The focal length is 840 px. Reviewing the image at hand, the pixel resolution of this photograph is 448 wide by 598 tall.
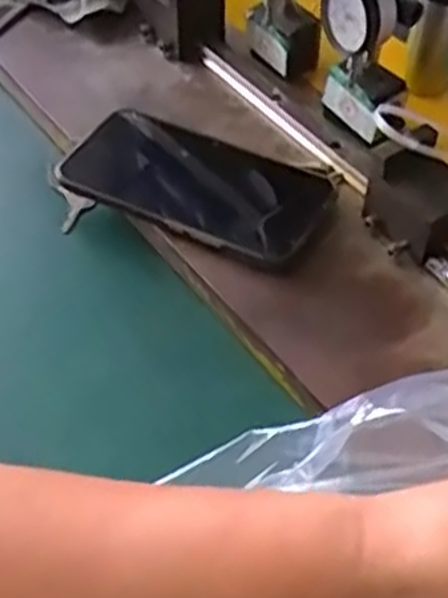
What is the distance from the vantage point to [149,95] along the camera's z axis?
1.930 ft

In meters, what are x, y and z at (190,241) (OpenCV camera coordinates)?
(-0.019, -0.033, 0.491)

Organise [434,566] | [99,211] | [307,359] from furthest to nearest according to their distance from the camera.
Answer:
1. [99,211]
2. [307,359]
3. [434,566]

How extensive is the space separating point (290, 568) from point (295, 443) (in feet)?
0.280

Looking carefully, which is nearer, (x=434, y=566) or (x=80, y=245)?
(x=434, y=566)

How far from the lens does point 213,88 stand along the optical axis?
0.581 metres

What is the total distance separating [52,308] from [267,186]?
175 millimetres

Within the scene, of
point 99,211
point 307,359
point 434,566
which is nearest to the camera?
point 434,566

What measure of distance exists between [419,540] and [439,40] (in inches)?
15.17

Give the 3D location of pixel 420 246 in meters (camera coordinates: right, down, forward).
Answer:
(0.109, -0.028, 0.471)

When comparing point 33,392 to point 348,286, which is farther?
point 33,392

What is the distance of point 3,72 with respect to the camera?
0.640 m

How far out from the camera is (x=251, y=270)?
472 mm

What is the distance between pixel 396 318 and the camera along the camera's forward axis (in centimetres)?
45.4

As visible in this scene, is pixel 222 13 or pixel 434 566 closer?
pixel 434 566

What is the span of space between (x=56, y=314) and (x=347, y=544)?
32.6 cm

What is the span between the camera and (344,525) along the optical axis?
0.905ft

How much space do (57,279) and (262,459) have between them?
24.5cm

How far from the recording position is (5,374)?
21.97 inches

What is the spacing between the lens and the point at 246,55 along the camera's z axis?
2.033 ft

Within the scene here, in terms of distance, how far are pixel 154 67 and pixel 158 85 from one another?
17mm

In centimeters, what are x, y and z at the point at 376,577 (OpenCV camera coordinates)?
(5.0, 9.1, 26.7)

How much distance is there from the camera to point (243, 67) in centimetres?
59.0
